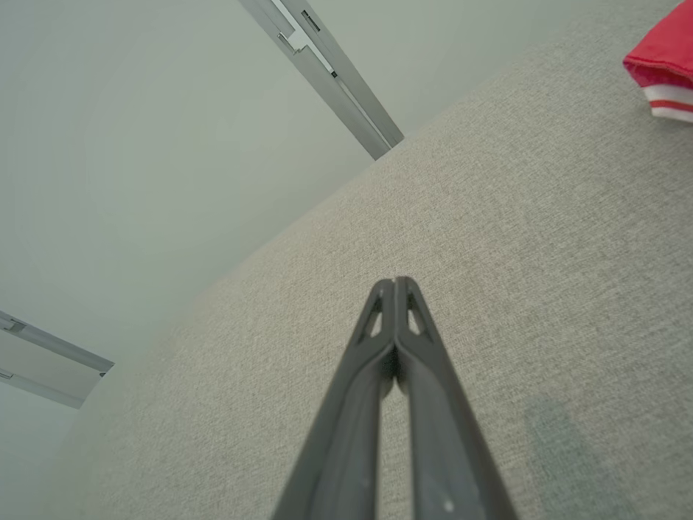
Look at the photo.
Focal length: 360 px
In this photo, of point column 458, row 49 and point column 446, row 315, the one closer to the camera is point column 446, row 315.
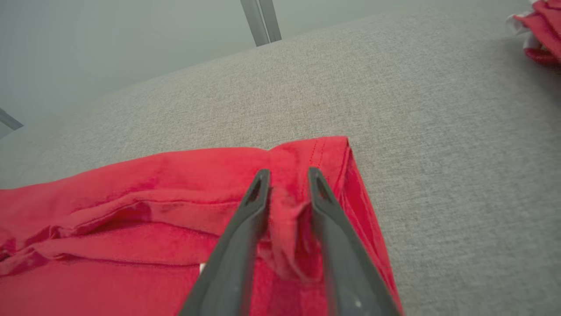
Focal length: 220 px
In this photo, of point column 82, row 255 and point column 392, row 40, the one closer to the camera is point column 82, row 255.
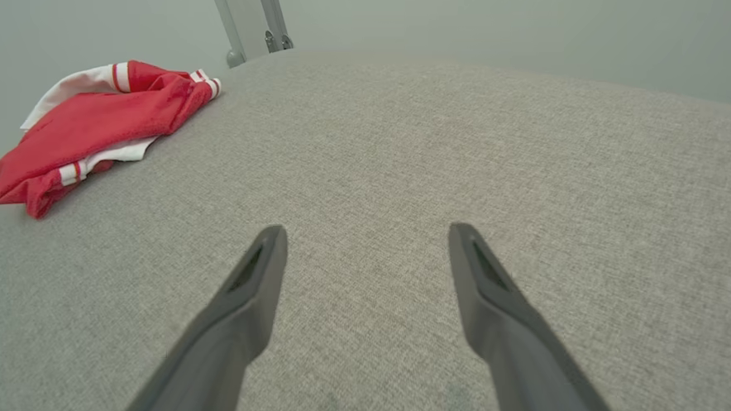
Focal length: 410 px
In this photo, of point column 208, row 89 and point column 637, row 341, the one closer to the camera is point column 637, row 341.
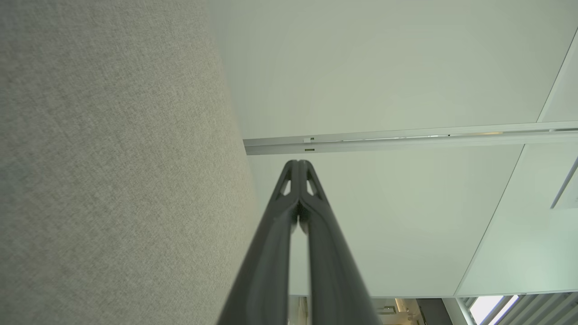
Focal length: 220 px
In this photo, of point column 418, row 68 and point column 128, row 192, the one closer to the camera is point column 128, row 192.
